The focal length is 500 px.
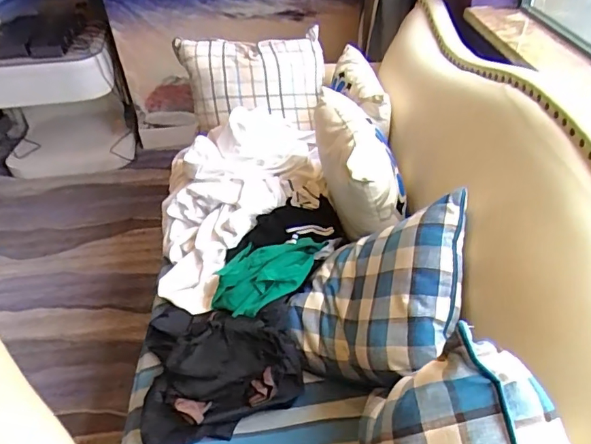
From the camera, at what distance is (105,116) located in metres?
2.450

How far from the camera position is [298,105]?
1517 millimetres

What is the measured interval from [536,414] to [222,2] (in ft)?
6.646

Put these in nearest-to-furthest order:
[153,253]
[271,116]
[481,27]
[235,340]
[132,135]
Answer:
[235,340]
[481,27]
[271,116]
[153,253]
[132,135]

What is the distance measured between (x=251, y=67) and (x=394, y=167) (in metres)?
0.598

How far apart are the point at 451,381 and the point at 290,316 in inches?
20.89

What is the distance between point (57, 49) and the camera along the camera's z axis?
2.044m

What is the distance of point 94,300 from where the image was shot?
5.678ft

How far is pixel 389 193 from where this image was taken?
1.062m

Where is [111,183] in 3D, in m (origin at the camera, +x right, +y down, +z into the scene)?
(-0.815, -0.171, 2.270)

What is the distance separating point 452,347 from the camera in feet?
1.939

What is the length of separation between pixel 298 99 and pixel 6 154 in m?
1.723

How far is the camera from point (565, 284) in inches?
28.19

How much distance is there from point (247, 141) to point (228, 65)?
0.898 ft

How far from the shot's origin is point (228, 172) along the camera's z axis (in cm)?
130.3

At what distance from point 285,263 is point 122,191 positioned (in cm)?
130.7

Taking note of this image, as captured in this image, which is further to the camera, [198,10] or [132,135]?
[132,135]

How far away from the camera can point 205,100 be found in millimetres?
1491

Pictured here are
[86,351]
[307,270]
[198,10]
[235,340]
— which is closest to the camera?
[235,340]

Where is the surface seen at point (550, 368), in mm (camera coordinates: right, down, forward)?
(355, 204, 667)

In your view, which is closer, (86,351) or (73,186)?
(86,351)

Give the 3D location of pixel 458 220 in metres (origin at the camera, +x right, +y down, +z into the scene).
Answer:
(0.289, -0.003, 0.862)

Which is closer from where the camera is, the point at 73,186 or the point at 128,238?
the point at 128,238
